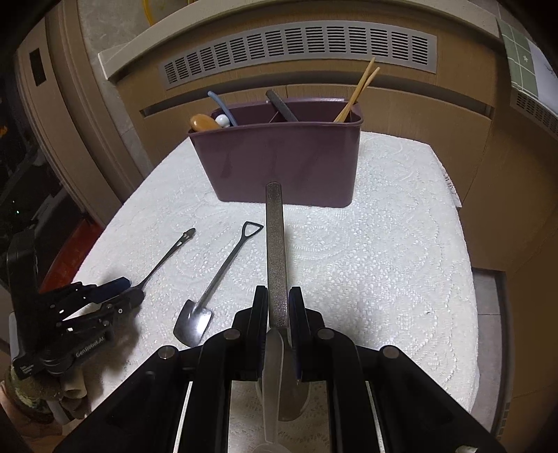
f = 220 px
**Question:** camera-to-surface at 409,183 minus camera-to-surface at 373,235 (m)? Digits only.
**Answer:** 0.043

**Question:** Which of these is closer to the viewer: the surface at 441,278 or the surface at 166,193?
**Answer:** surface at 441,278

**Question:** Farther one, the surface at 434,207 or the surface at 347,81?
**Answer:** surface at 347,81

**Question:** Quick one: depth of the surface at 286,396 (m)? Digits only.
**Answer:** 0.092

